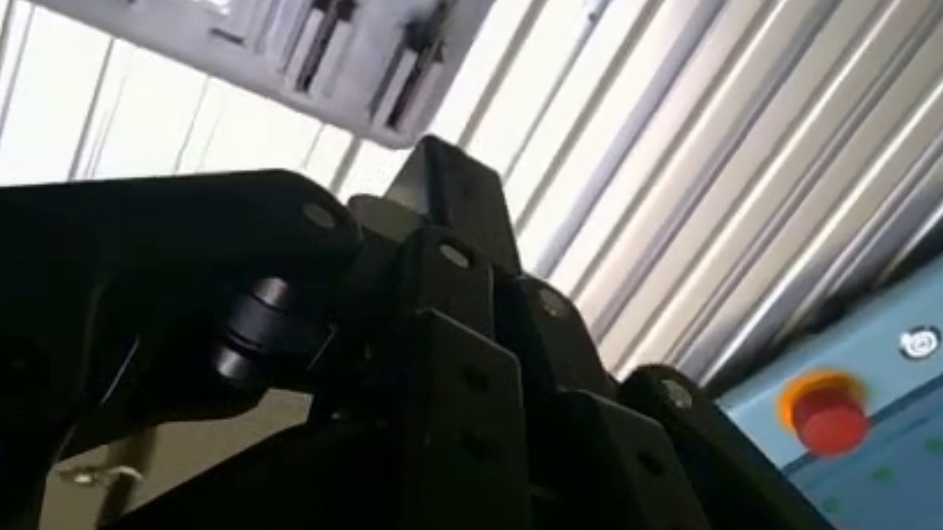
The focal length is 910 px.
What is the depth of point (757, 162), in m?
0.378
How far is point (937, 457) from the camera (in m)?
0.419
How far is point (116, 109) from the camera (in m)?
0.364
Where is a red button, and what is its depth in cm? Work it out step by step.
Pixel: (833, 425)
Endpoints: (815, 390), (846, 452)
Apparent size = √((846 - 815)² + (452 - 390)²) = 69 px
Physical size ≈ 2.9 cm
Depth = focal length · physical size / apparent size = 910 · 2.9 / 69 = 38.2 cm
